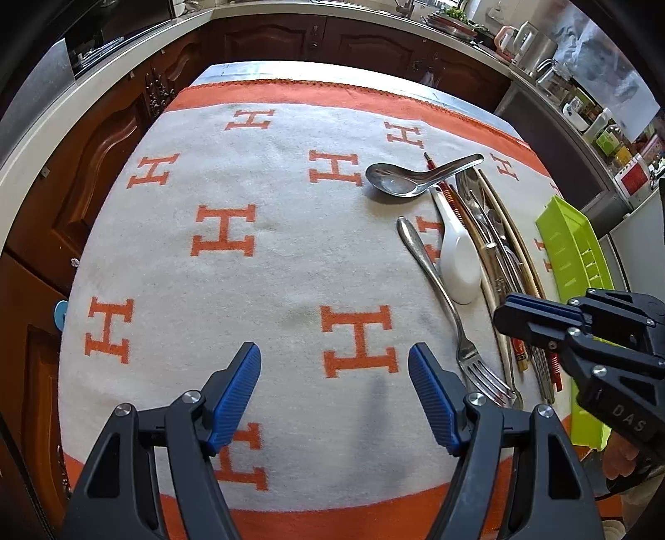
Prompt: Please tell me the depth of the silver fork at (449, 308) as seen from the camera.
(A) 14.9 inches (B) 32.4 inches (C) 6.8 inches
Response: (C)

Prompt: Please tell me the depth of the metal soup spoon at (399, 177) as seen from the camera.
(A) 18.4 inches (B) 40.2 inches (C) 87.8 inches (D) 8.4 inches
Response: (D)

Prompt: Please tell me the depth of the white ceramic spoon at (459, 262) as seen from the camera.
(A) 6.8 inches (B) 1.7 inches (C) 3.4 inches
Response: (A)

